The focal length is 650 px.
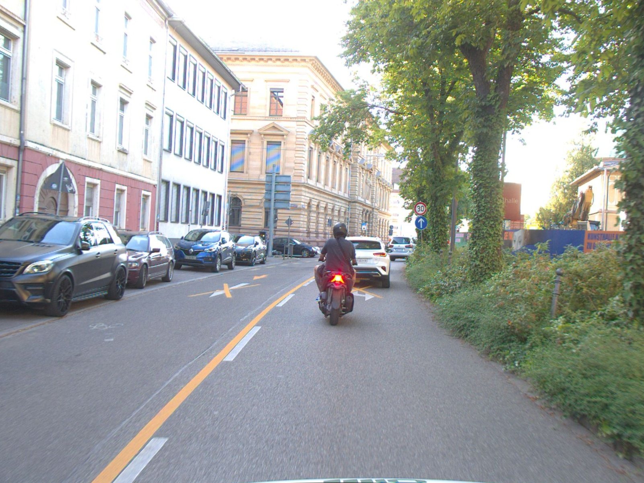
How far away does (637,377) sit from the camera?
15.5 feet

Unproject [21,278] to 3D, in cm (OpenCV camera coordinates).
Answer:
(-487, 57, 1069)

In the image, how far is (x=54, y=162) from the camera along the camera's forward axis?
21.0 m

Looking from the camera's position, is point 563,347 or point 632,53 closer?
point 632,53

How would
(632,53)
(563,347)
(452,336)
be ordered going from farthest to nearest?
(452,336)
(563,347)
(632,53)

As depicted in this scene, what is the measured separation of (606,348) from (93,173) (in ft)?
71.1

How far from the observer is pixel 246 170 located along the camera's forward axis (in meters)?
58.2

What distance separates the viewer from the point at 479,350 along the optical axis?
843 cm

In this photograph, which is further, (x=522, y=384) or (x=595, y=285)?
(x=595, y=285)

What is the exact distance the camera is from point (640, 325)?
226 inches

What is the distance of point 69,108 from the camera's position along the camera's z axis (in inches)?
871

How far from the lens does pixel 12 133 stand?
1879cm

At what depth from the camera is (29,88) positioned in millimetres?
19349

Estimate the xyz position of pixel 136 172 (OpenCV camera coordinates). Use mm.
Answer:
(-8223, -2900, 29013)

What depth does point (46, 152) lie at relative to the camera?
2031 cm

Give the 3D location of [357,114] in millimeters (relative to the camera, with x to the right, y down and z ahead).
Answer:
(1489, -5065, 27196)

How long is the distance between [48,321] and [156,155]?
21909 millimetres

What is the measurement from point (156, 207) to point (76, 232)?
65.3 ft

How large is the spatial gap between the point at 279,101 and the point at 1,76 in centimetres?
4845

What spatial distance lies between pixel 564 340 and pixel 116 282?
10.2 m

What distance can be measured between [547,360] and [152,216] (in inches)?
1065

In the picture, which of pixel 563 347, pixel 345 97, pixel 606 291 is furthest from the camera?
pixel 345 97

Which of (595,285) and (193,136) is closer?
(595,285)
